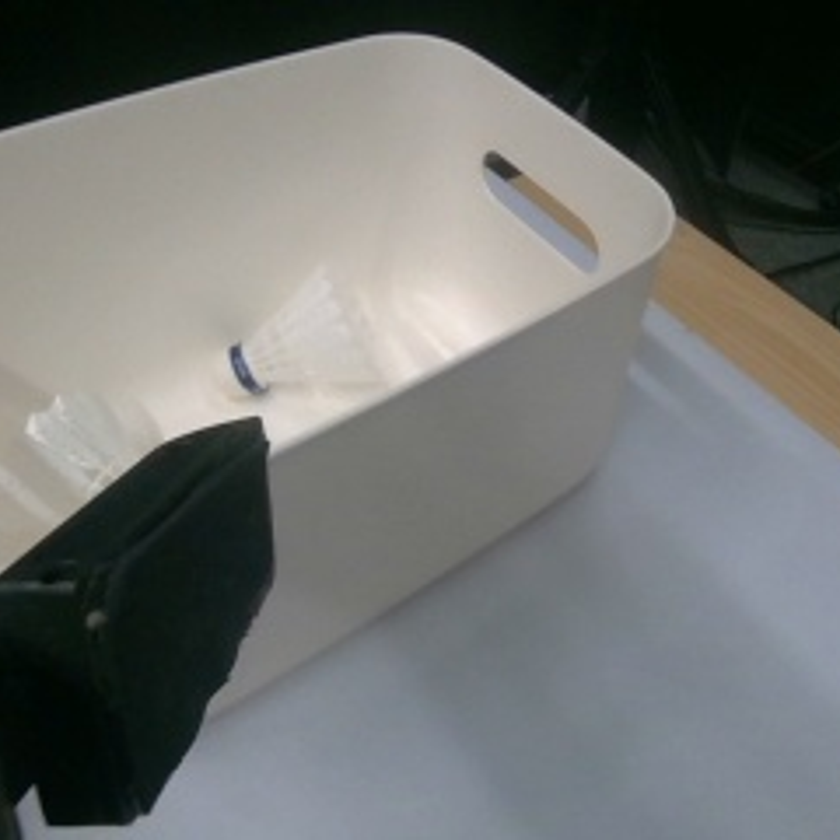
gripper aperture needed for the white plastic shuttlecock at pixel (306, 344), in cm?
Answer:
approximately 6.2 cm
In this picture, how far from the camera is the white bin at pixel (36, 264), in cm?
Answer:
approximately 30.5 cm
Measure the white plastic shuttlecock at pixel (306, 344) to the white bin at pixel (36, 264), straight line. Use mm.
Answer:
approximately 134 mm
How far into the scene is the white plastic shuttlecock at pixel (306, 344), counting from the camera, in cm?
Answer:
approximately 40.9 cm
